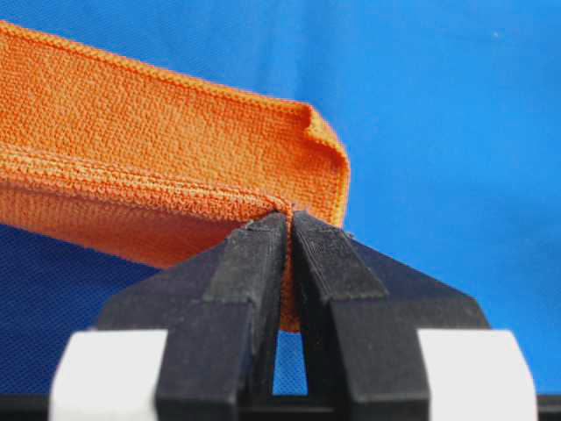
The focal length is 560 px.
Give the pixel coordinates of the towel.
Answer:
[157,149]

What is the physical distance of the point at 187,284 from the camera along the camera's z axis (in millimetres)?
88

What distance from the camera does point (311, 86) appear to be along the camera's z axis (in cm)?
26.9

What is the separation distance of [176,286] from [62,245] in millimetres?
138

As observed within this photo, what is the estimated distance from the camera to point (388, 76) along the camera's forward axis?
0.284m

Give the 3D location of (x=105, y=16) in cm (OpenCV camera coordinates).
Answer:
(-7.4, -8.6, 25.1)

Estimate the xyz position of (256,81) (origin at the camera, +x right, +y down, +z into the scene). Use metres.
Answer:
(-0.007, -0.059, 0.261)

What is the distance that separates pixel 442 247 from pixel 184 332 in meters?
0.205

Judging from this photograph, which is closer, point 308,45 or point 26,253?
point 26,253

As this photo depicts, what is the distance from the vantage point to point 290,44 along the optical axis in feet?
0.898

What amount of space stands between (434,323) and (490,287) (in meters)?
0.202

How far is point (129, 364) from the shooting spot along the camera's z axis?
0.068 metres

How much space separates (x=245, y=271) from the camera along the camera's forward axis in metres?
0.096

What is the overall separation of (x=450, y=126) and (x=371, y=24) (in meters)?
0.068

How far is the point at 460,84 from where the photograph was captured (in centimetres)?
29.5

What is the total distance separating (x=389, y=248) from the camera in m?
0.250

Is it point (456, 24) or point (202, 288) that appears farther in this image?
point (456, 24)
